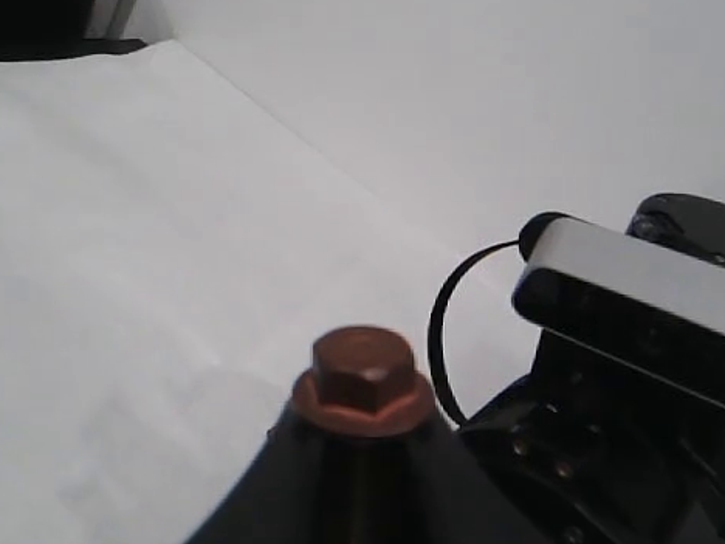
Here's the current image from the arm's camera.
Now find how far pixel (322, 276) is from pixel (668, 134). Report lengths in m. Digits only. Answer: 0.32
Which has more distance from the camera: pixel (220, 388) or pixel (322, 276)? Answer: pixel (322, 276)
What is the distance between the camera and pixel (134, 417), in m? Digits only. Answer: 0.39
